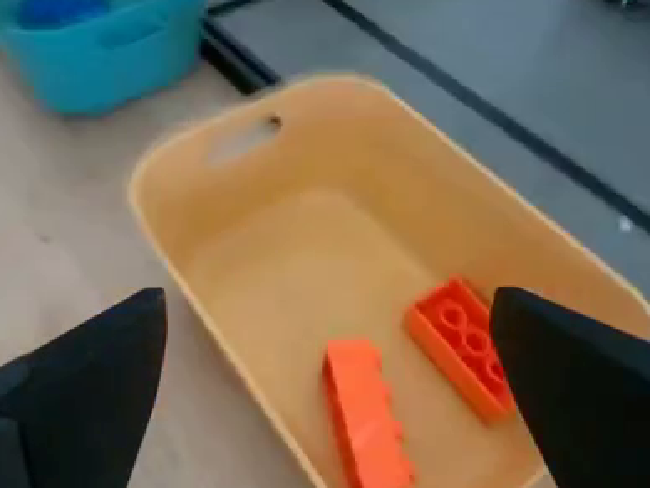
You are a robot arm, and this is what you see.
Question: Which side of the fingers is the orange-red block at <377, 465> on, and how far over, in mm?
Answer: Right: 28 mm

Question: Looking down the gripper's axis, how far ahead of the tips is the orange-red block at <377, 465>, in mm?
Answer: 66 mm

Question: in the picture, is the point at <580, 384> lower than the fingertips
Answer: Yes

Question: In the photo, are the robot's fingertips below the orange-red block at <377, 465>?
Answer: No

